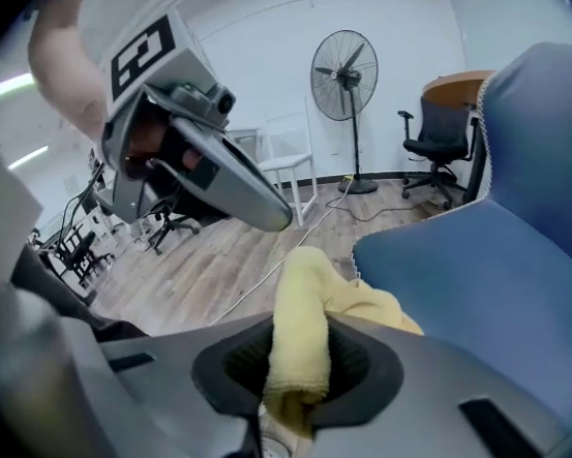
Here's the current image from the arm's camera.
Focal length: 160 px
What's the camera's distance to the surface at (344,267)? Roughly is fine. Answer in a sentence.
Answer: From the viewpoint of this photo, the surface at (344,267) is 0.7 meters away.
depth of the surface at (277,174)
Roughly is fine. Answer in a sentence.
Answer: From where the picture was taken, the surface at (277,174) is about 1.3 meters away.
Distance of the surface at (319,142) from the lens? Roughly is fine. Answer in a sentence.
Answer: The surface at (319,142) lies at roughly 1.5 meters from the camera.
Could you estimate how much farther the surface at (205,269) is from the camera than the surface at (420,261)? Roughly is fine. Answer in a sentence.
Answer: The distance from the camera to the surface at (205,269) exceeds that to the surface at (420,261) by 0.8 meters.
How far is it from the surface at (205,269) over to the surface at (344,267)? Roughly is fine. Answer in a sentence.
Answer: Going straight from the surface at (205,269) to the surface at (344,267) covers 0.8 meters.
